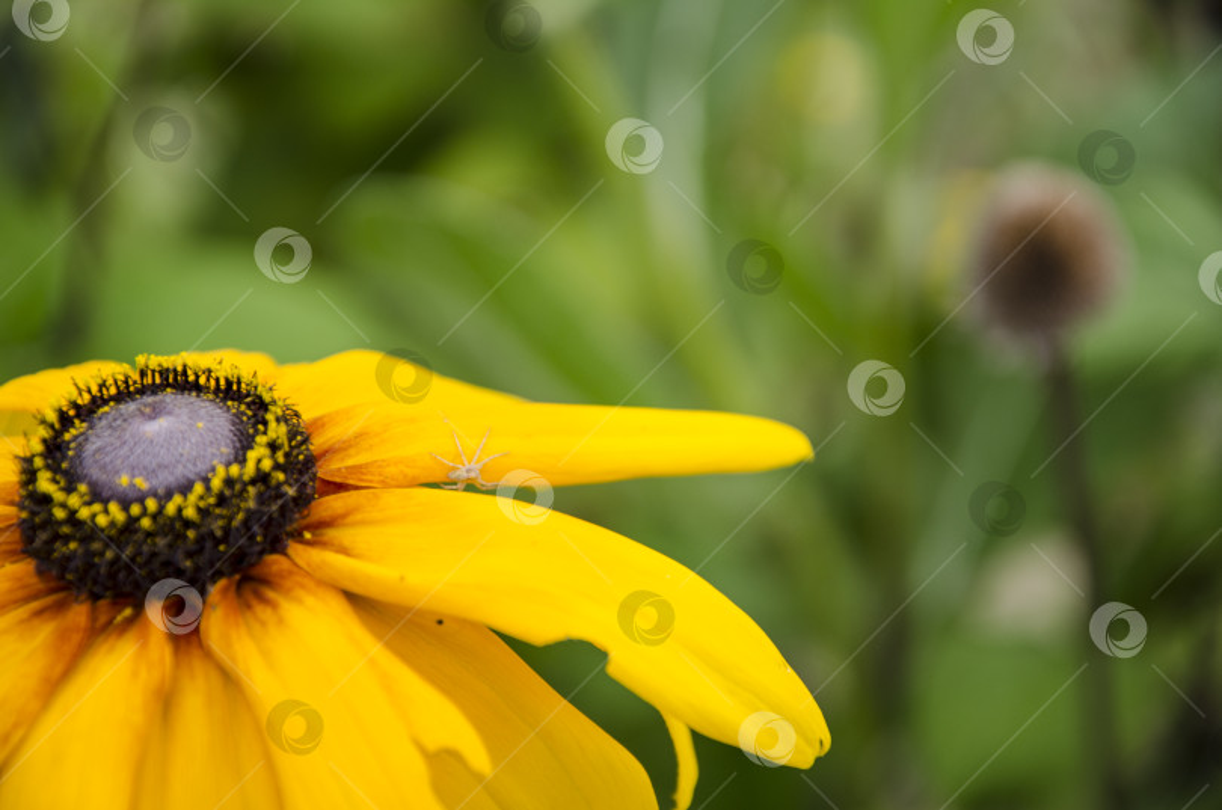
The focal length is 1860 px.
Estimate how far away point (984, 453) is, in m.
0.237
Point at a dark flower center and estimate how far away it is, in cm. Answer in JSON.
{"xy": [163, 480], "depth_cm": 13.7}
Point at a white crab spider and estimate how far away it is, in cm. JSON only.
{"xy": [468, 466], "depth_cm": 13.9}
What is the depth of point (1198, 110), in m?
0.216
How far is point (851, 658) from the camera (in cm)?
20.6
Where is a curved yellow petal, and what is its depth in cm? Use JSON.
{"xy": [569, 602], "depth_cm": 12.5}
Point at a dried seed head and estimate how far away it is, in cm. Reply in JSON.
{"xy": [1046, 254], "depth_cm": 19.8}
